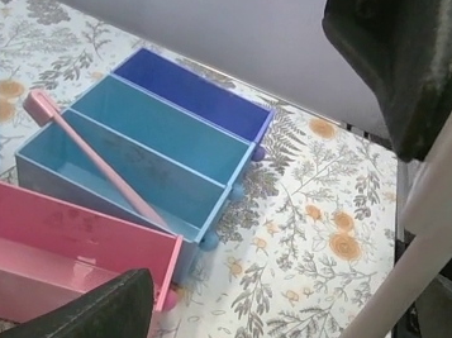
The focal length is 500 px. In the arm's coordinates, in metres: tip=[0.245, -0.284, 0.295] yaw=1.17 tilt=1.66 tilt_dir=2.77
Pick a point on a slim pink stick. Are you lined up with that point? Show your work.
Slim pink stick: at (38, 103)
Going straight down, the gripper lands at: (284, 281)
Error right in the image ≈ -0.162 m
Error up in the image ≈ 0.274 m
Image right, in the arm's axes = (cos(yaw), sin(yaw)) = (cos(1.17), sin(1.17)) = (0.390, 0.921)
Image up, in the arm's axes = (-sin(yaw), cos(yaw)) = (-0.921, 0.390)
Move = error right * image right + error up * image up = -0.162 * (0.390, 0.921) + 0.274 * (-0.921, 0.390) = (-0.316, -0.042) m
Target = tip + move = (0.245, -0.284) + (-0.316, -0.042) = (-0.071, -0.326) m
Distance to move = sqrt((-0.316)^2 + (-0.042)^2) = 0.319 m
Lined up (within 0.02 m)? 0.319 >= 0.02, so no
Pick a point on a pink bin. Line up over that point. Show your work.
Pink bin: at (4, 251)
Going straight down, the gripper lands at: (284, 281)
Error right in the image ≈ -0.155 m
Error up in the image ≈ 0.180 m
Image right, in the arm's axes = (cos(yaw), sin(yaw)) = (cos(1.17), sin(1.17)) = (0.390, 0.921)
Image up, in the arm's axes = (-sin(yaw), cos(yaw)) = (-0.921, 0.390)
Move = error right * image right + error up * image up = -0.155 * (0.390, 0.921) + 0.180 * (-0.921, 0.390) = (-0.226, -0.073) m
Target = tip + move = (0.245, -0.284) + (-0.226, -0.073) = (0.019, -0.357) m
Distance to move = sqrt((-0.226)^2 + (-0.073)^2) = 0.237 m
Lined up before moving (within 0.02 m)? 0.237 >= 0.02, so no
